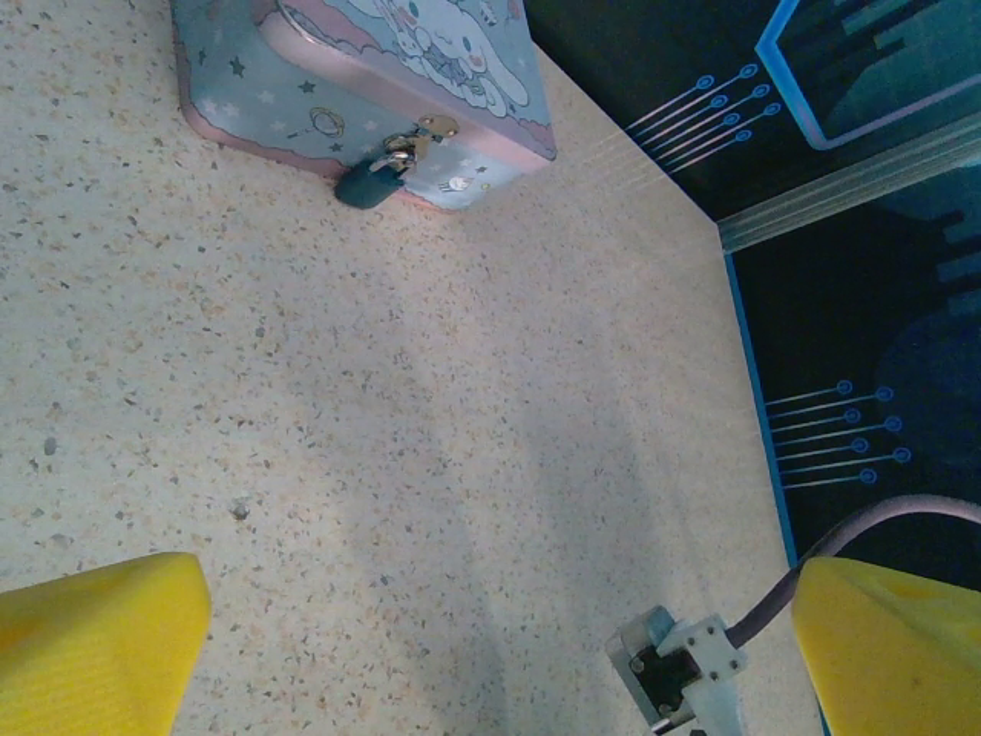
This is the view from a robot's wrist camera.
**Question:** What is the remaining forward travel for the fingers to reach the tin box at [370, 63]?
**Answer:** 18.5 cm

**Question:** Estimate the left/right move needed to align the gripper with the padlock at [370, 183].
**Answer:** left 6.4 cm

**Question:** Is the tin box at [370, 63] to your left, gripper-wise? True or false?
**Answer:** true

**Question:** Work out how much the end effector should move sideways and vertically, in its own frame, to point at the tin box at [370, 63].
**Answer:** left 5.1 cm; up 7.3 cm

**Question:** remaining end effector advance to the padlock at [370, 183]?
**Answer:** 22.8 cm

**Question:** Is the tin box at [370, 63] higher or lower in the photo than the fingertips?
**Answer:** higher

